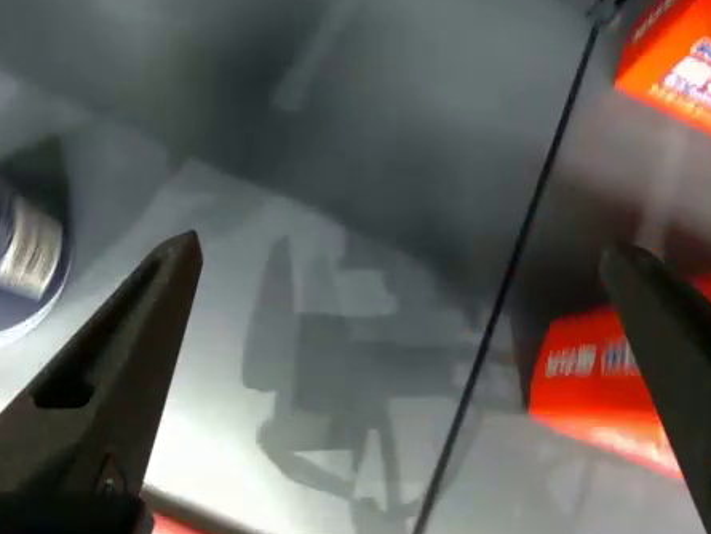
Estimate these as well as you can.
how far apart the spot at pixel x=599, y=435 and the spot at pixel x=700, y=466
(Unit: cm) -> 15.3 cm
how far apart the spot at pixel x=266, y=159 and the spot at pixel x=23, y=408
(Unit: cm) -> 19.3 cm
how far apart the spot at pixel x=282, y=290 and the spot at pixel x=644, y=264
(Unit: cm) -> 15.9 cm
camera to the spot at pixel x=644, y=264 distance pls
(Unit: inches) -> 4.3 in
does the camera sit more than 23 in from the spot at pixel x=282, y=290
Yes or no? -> no
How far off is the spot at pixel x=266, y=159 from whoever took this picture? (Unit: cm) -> 25.3 cm
